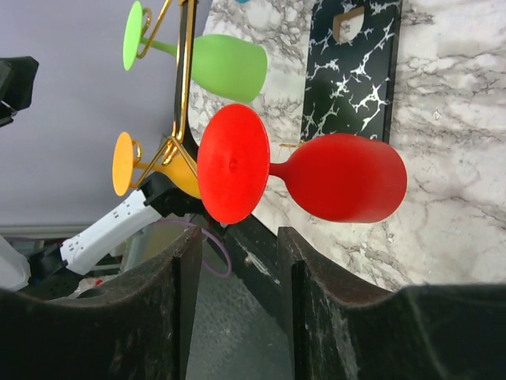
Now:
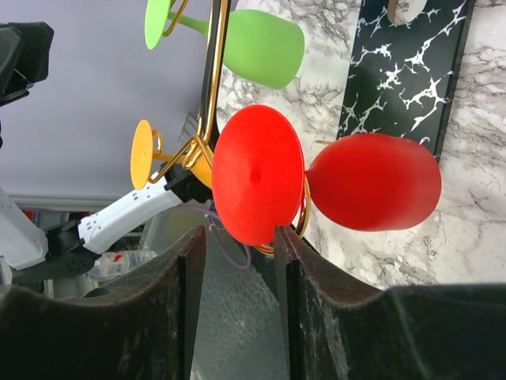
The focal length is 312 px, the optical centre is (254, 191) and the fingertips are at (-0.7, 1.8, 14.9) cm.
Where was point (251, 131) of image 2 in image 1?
[228, 127]
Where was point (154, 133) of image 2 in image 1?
[134, 143]
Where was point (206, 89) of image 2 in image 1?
[178, 99]
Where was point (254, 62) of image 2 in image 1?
[223, 79]
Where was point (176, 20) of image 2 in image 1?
[149, 44]
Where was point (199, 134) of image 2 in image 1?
[174, 135]
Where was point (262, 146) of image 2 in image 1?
[238, 139]
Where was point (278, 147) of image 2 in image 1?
[252, 140]
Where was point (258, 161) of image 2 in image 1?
[236, 153]
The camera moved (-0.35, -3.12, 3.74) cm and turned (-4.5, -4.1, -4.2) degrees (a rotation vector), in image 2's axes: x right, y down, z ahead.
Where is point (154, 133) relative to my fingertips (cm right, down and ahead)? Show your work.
Same point in image 1: (134, 143)
Lens distortion: small
Corrected for the turn = (134, 143) rotated by (4.5, 4.1, 4.2) degrees = (162, 111)
Shift in y = 111 − 133 = -22 px
Pixels from centre = 111 − 191 = -80 px
Depth = (focal length × move down − pixels from centre × move ahead) / shift = (312 × (-3.12) − (-80) × 3.74) / (-22) = (-973.44 − (-299.2)) / (-22) = -674.24 / (-22) = 30.6 cm
Right of the camera = (x − centre x) × depth / focal length = (154 − 254) × 30.6 / 312 = -9.8 cm
Down from the camera = (y − centre y) × depth / focal length = (133 − 191) × 30.6 / 312 = -5.7 cm
From the fingertips = (right, down, depth) − fingertips = (-9.8, -5.7, 30.6) − (-0.7, 1.8, 14.9) = (-9.1, -7.5, 15.7) cm
If I closed now, would that point be between the fingertips? no
